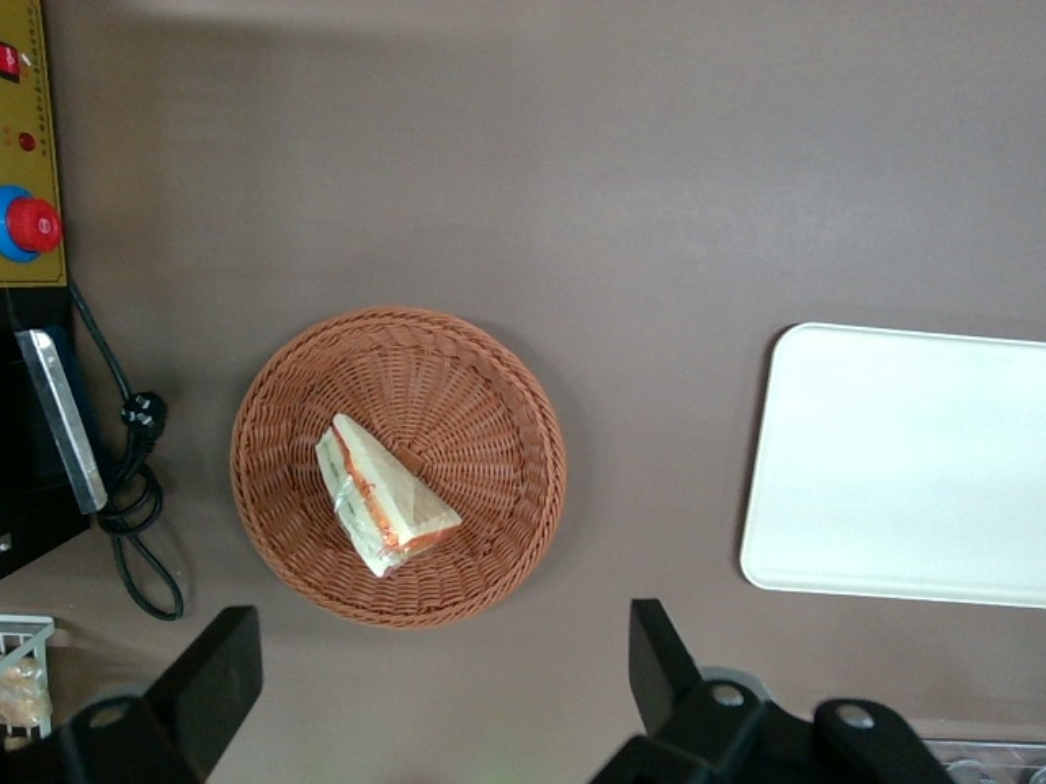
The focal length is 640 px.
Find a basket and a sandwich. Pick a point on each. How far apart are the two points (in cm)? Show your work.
Basket: at (491, 539), depth: about 60.8 cm
Sandwich: at (381, 495), depth: about 51.3 cm
Gap in the image plane: about 10.1 cm
Depth gap = 60.8 - 51.3 = 9.5 cm
Distance = sqrt(gap in the image plane^2 + depth gap^2) = sqrt(10.1^2 + 9.5^2) = 13.9 cm
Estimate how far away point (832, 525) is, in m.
0.625
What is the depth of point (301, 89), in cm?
54.6
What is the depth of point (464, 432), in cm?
58.7
